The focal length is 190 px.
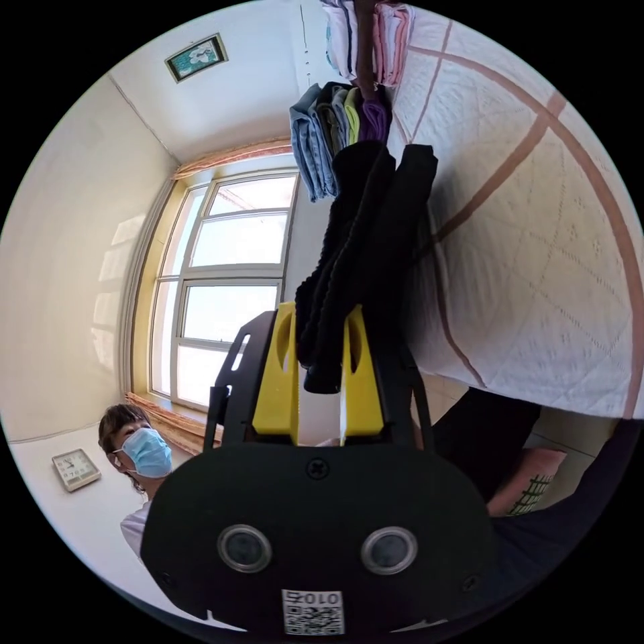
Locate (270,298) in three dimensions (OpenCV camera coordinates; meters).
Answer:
(-0.471, -0.278, 1.689)

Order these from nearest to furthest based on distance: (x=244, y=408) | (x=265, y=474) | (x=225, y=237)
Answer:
(x=265, y=474) → (x=244, y=408) → (x=225, y=237)

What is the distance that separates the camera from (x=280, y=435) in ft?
0.197

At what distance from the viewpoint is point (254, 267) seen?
1.654 meters

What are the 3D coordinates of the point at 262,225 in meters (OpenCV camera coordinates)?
(-0.605, -1.070, 1.731)

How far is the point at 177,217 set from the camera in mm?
1800

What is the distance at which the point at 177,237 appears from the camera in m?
1.850

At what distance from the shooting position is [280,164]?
1.689m

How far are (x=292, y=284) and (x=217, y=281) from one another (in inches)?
32.71

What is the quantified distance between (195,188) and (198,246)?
1072mm

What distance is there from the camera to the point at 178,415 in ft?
4.618

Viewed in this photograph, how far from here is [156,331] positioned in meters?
1.800

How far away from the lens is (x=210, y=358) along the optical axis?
5.612ft

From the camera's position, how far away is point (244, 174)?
1.773 metres

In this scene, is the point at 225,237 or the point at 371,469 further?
the point at 225,237

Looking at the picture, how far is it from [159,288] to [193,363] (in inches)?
43.92

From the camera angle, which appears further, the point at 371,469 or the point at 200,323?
the point at 200,323

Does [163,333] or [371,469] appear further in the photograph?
[163,333]

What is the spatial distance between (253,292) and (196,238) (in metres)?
1.090

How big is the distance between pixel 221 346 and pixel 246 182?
6.605 ft

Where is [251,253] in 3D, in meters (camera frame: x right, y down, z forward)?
(-0.686, -0.751, 1.712)

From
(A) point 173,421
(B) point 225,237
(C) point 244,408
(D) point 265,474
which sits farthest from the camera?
(B) point 225,237

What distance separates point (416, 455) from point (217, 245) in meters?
2.281
